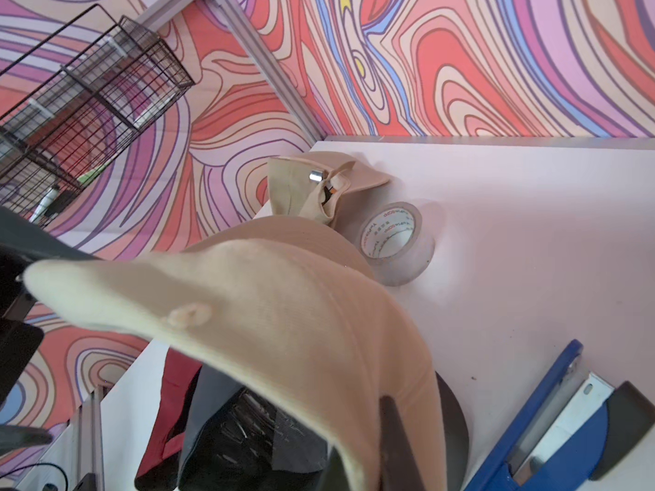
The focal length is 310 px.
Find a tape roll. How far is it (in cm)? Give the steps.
Location: (390, 227)
Edge pixels: (376, 211), (417, 275)
Size in the image = √((417 − 376)² + (275 − 211)²) = 76 px
Real size ≈ 10.5 cm
Distance = focal length × real size ÷ size in the image = 310 × 10.5 ÷ 76 = 42.8 cm
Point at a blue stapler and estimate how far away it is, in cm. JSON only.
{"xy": [581, 421], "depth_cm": 22.0}
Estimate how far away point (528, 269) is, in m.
0.333
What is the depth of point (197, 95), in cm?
66.2
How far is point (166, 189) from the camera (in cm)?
66.5
